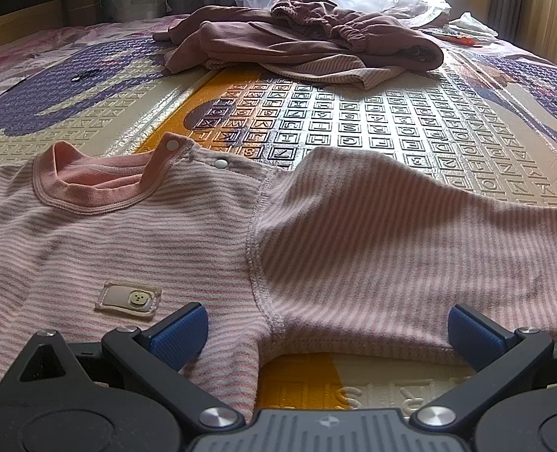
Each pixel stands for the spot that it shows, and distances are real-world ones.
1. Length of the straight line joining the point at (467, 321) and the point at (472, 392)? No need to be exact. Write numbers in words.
Six centimetres
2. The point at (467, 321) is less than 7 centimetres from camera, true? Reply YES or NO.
NO
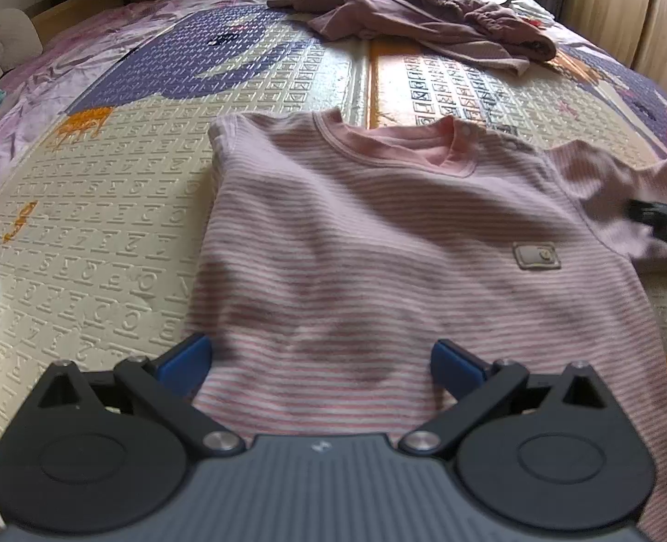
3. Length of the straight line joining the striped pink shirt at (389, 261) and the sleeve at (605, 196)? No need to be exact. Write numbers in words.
Nineteen centimetres
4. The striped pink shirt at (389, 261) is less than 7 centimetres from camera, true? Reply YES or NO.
NO
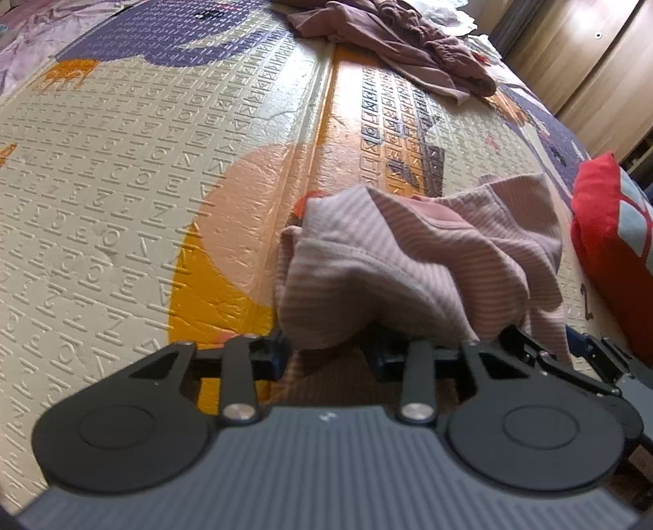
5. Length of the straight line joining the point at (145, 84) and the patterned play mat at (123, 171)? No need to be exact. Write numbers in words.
Twelve centimetres
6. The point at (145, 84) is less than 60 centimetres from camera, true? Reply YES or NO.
YES
